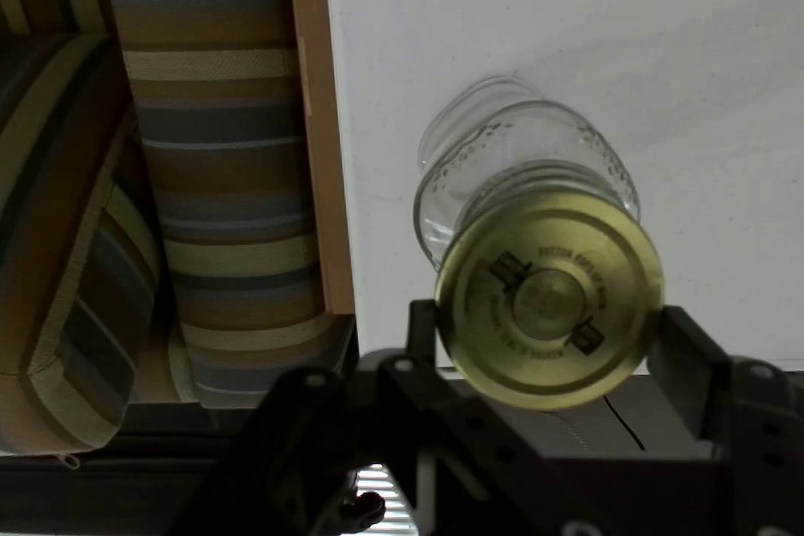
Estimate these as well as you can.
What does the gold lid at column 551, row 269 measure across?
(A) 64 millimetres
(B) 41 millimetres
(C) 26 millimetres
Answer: A
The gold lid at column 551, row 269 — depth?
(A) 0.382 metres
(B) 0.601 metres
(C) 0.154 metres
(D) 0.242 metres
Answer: C
